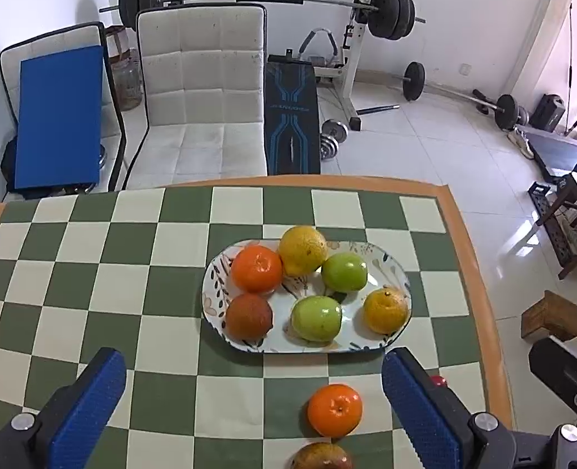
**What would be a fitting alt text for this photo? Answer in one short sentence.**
A robot gripper reaches over a checkered table with a plate of colorful fruit.

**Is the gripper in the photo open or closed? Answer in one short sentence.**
The gripper is open.

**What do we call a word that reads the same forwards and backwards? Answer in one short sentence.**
It is called a palindrome.

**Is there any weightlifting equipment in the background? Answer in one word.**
Yes

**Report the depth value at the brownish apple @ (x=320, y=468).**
Approx. 11.2 inches.

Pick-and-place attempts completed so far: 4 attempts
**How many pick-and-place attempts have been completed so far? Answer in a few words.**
4 attempts

